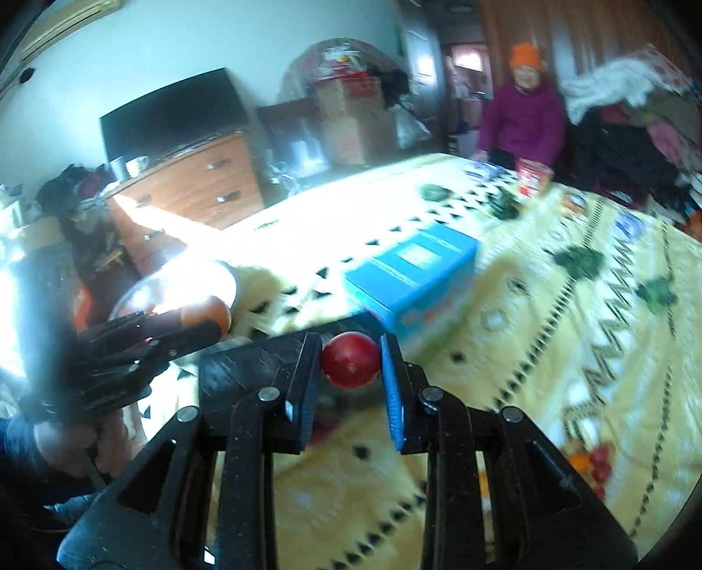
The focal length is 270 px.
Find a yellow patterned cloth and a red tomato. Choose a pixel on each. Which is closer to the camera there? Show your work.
Yellow patterned cloth: at (569, 368), depth ~ 27.3 cm
Red tomato: at (352, 355), depth ~ 10.9 cm
Compare the depths: 10.9 < 27.3
Closer to the camera: red tomato
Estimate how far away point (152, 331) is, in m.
0.145
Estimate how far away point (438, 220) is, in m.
0.645
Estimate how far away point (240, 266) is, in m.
0.601
